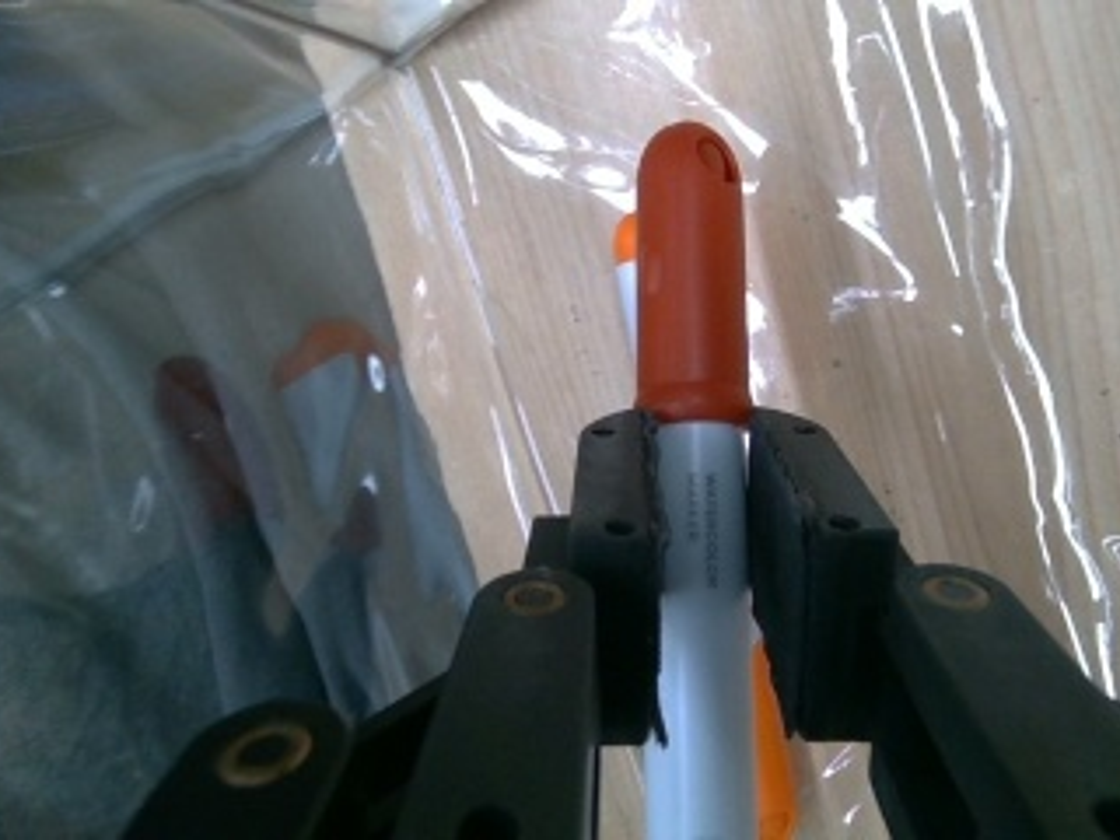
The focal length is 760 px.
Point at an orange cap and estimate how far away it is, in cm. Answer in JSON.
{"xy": [691, 271], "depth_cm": 11.9}
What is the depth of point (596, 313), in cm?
16.4
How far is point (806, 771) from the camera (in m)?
0.166
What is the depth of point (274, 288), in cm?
23.8
